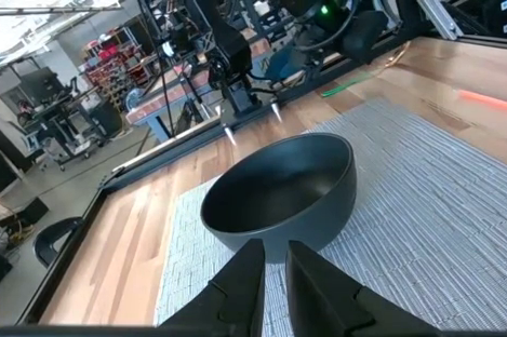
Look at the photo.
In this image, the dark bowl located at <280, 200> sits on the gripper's right.
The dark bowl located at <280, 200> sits thirty-eight centimetres from the camera.
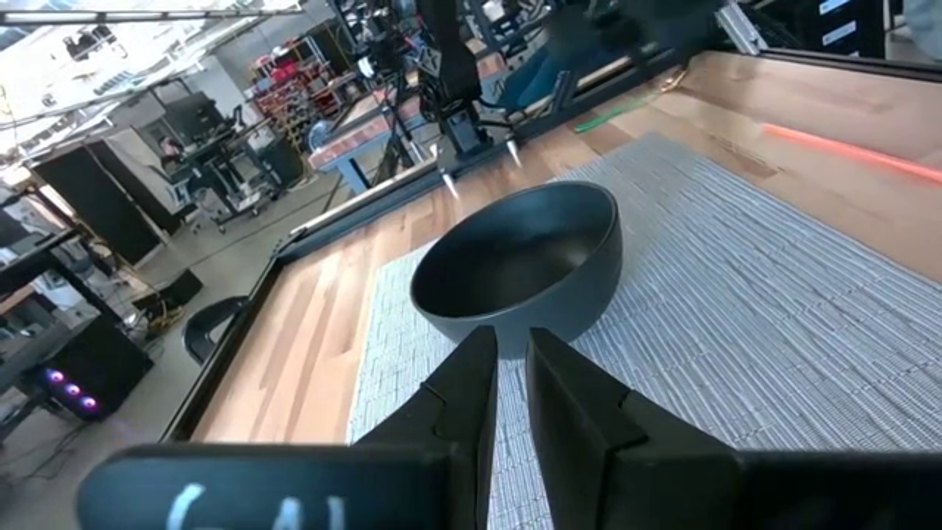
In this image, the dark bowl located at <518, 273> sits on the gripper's right.
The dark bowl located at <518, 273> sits thirty-eight centimetres from the camera.
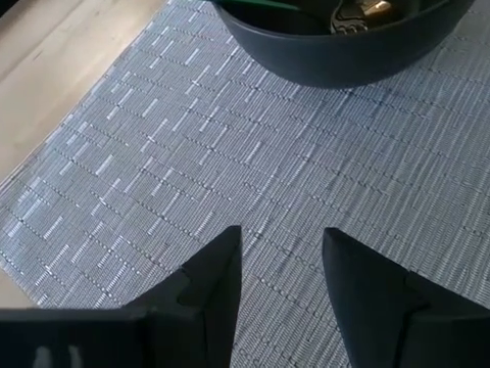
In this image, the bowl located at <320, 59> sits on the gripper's right.
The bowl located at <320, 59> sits fifteen centimetres from the camera.
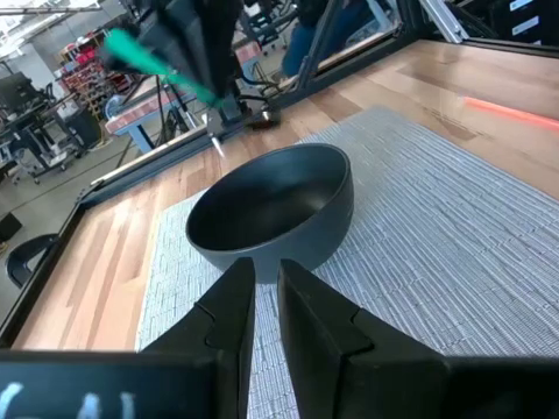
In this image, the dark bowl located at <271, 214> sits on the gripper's right.
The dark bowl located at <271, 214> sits thirty-nine centimetres from the camera.
